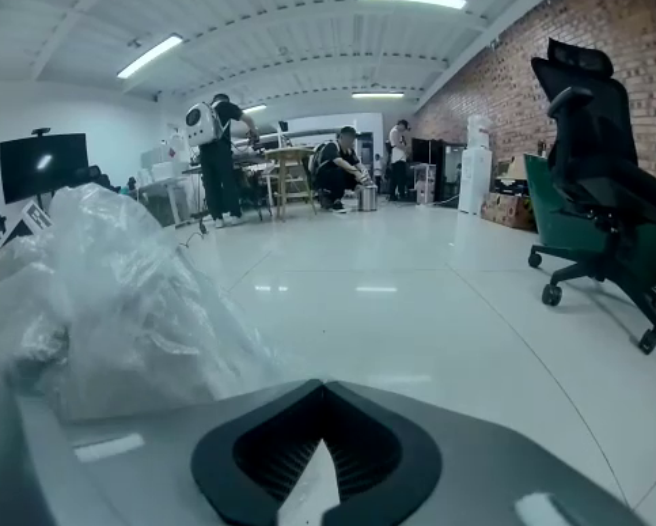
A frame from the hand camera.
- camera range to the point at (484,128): 1.973 metres.
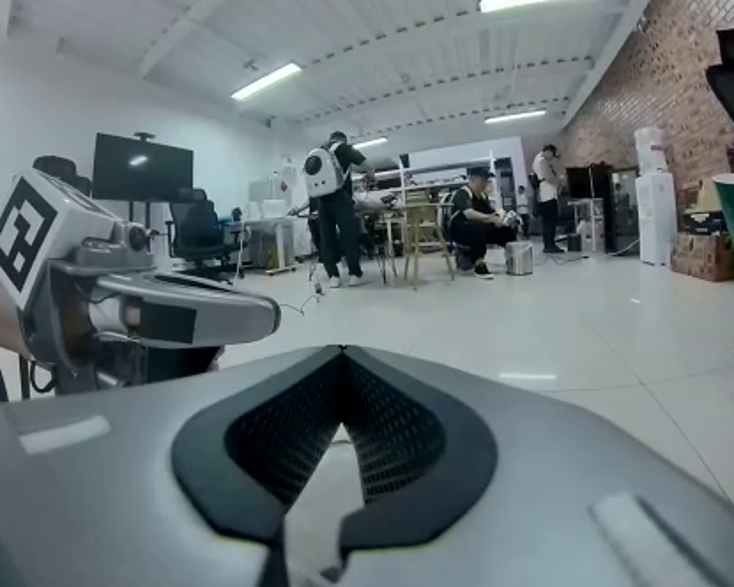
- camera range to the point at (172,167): 2.447 metres.
